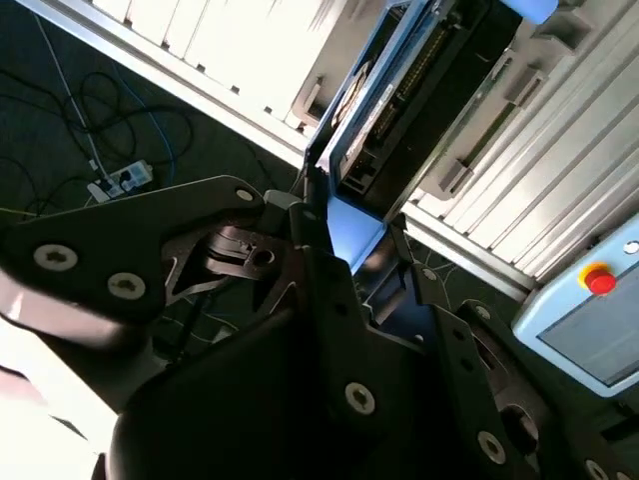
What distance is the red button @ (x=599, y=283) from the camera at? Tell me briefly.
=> It's 0.449 m away.
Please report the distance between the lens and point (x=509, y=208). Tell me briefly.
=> Roughly 0.468 m.
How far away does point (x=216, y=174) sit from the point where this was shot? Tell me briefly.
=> Close to 1.336 m.
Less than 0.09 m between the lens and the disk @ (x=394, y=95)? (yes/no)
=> No.
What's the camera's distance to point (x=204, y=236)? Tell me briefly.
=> Depth: 0.102 m.
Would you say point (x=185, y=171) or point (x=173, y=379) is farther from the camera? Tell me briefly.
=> Point (x=185, y=171) lies farther out.
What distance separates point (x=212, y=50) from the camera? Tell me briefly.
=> Approximately 0.396 m.
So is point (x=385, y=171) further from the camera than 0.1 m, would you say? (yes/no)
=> Yes.
